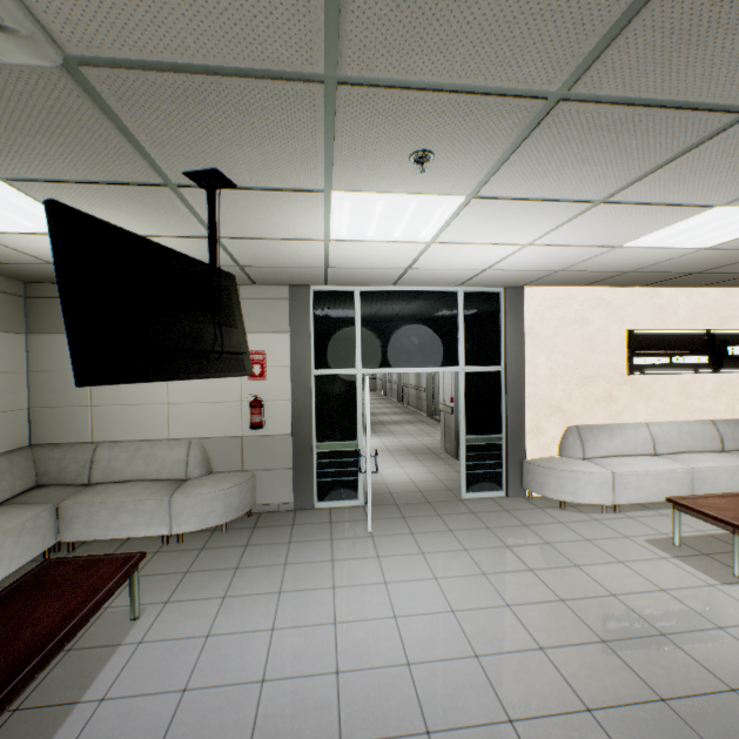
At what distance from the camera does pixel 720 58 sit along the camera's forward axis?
1471 millimetres

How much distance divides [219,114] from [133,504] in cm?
435

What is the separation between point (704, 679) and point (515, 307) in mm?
4527

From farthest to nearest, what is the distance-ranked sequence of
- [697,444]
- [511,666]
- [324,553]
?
[697,444] → [324,553] → [511,666]

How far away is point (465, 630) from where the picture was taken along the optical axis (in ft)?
9.74

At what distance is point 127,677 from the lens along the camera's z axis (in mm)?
2577

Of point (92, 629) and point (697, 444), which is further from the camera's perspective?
point (697, 444)

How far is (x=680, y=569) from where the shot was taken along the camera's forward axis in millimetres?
3776

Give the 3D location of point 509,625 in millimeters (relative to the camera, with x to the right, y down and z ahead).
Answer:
(1126, 2058, 3012)

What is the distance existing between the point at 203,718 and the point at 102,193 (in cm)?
338

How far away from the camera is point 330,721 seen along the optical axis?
2224mm

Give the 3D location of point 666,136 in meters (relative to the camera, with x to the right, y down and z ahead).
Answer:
(1.57, -1.23, 1.98)

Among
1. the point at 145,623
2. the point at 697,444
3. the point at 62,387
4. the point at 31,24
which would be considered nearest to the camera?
the point at 31,24

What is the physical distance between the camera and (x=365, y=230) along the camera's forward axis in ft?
10.8

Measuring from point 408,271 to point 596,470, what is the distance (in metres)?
3.75

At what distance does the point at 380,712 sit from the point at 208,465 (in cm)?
385

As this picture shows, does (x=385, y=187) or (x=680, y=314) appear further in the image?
(x=680, y=314)

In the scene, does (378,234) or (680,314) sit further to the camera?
(680,314)

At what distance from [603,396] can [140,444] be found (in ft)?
22.9

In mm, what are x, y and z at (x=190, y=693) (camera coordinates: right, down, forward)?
(-1159, 2106, 2437)

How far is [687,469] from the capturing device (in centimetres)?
526

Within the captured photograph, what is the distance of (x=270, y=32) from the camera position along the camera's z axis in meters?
1.33

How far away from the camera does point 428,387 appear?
48.6 feet
